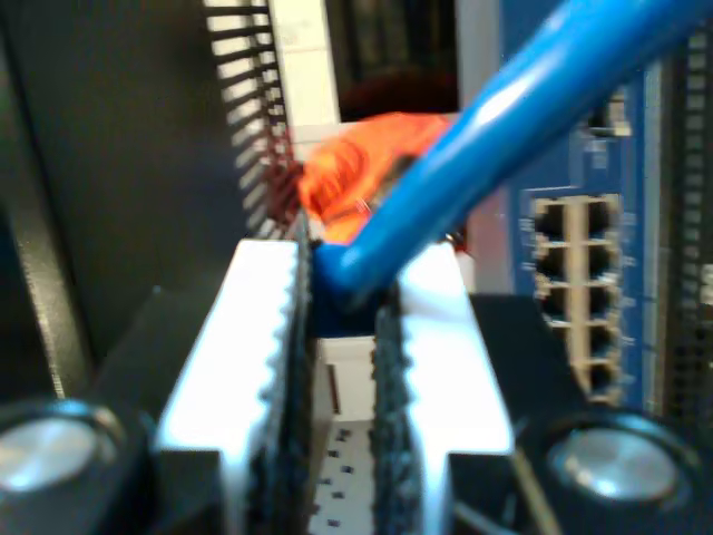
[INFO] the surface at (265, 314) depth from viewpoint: 8.7 cm
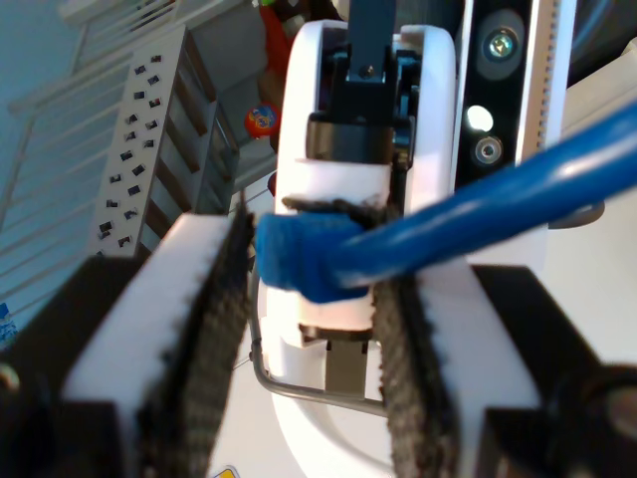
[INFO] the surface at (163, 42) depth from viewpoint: 334.3 cm
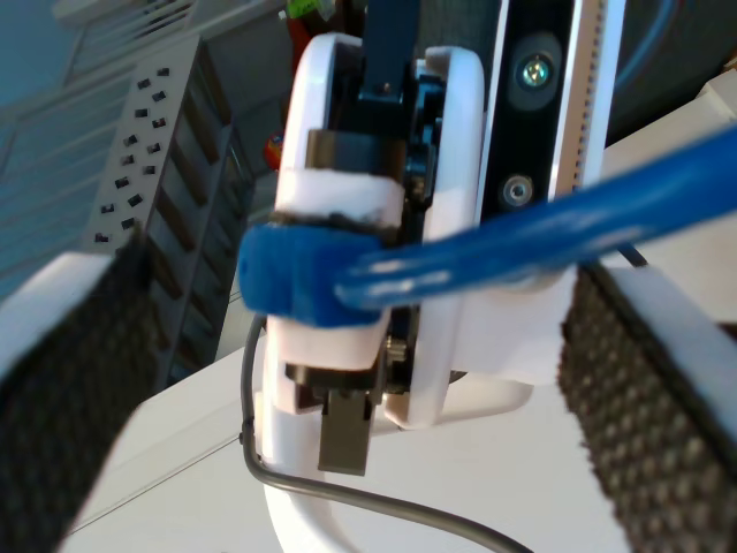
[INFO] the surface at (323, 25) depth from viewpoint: 315.2 cm
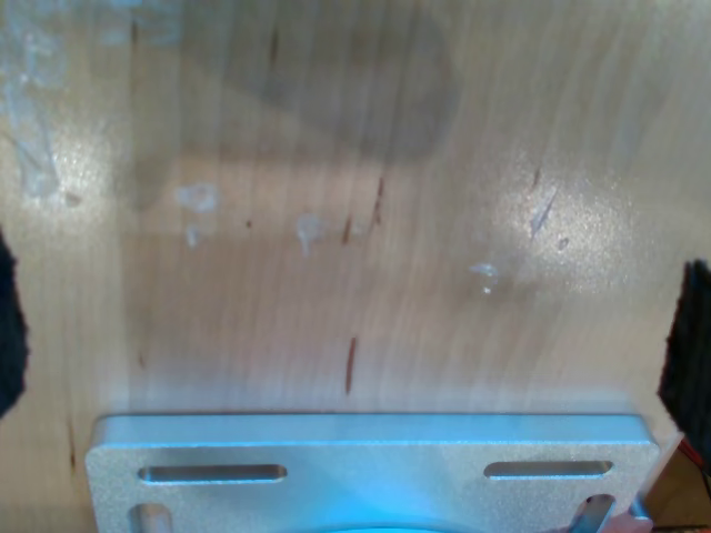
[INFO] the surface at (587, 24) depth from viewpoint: 10.4 cm
